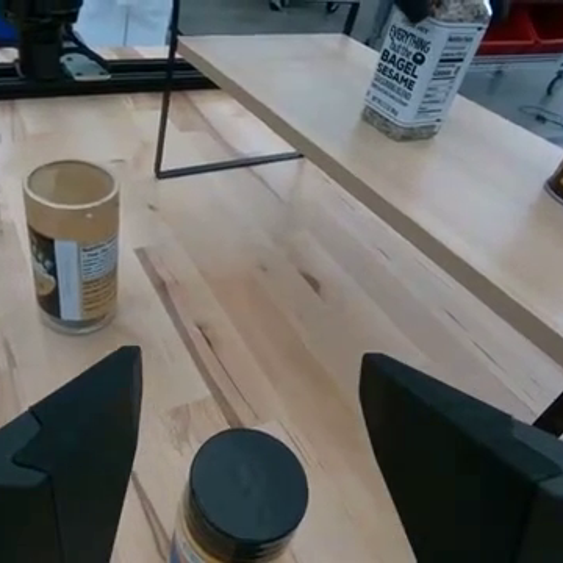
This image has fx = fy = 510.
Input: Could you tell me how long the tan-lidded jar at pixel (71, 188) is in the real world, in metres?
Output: 0.119 metres
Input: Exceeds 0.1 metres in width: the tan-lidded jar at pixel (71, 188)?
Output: nope
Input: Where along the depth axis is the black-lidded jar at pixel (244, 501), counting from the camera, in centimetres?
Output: 17.9 centimetres
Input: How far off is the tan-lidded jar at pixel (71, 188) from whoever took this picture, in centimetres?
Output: 33.1 centimetres
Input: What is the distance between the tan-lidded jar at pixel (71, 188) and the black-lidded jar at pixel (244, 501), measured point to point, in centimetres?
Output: 23.0 centimetres
